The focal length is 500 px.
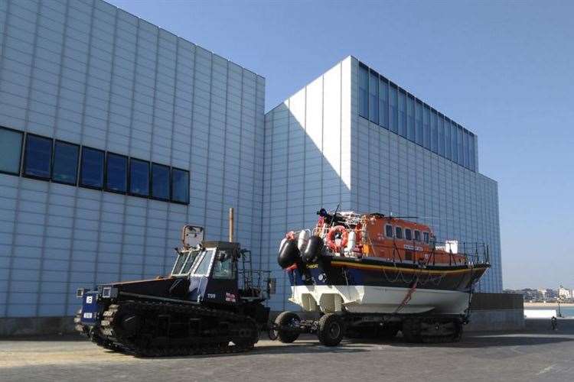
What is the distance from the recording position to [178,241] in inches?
1142

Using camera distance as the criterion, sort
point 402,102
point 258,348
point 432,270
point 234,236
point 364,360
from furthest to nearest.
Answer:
point 402,102 → point 234,236 → point 432,270 → point 258,348 → point 364,360

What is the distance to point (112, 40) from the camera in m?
27.2

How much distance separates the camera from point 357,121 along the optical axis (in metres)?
32.0

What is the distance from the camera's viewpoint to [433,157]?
41094 mm

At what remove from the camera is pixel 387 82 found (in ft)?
120

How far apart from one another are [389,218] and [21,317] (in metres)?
16.7

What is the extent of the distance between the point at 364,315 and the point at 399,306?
75.2 inches

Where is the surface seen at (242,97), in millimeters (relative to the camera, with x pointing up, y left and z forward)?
(6308, 3012, 33750)

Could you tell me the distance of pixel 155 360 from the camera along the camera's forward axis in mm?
14320

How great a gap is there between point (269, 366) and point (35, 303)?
47.7 feet

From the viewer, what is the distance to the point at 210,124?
3155 cm

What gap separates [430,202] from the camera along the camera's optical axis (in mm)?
39469

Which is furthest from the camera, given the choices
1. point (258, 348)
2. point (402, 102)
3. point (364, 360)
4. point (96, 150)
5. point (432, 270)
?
point (402, 102)

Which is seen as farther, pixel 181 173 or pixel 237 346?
pixel 181 173

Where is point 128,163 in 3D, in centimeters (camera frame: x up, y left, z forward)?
(148, 862, 2736)

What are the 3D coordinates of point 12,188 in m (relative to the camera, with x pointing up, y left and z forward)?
(0.12, 12.48, 22.81)

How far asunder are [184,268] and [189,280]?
610 mm

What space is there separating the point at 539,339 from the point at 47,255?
23965mm

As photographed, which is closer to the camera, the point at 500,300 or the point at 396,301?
the point at 396,301

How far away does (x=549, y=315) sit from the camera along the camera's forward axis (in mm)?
66500

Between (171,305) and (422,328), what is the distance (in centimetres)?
1093

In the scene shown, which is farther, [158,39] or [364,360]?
[158,39]
